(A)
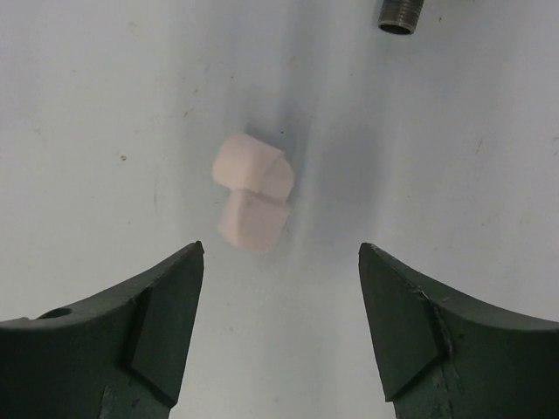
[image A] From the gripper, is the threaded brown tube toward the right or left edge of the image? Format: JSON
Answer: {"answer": "right"}
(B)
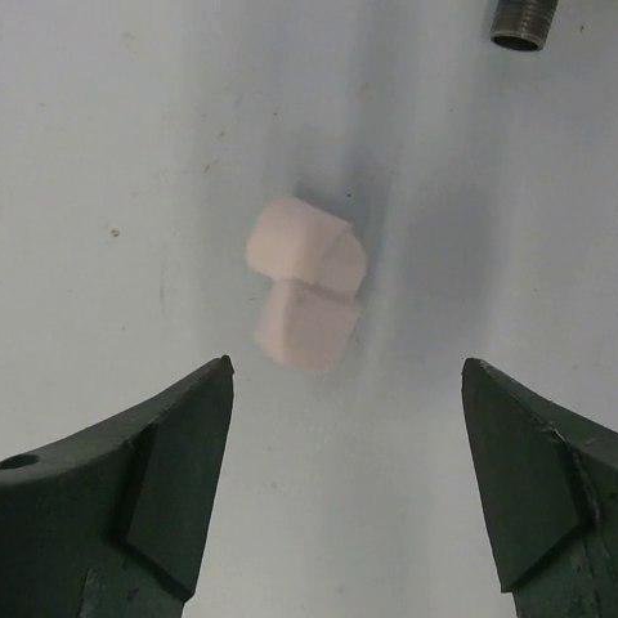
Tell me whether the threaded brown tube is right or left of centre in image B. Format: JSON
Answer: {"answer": "right"}
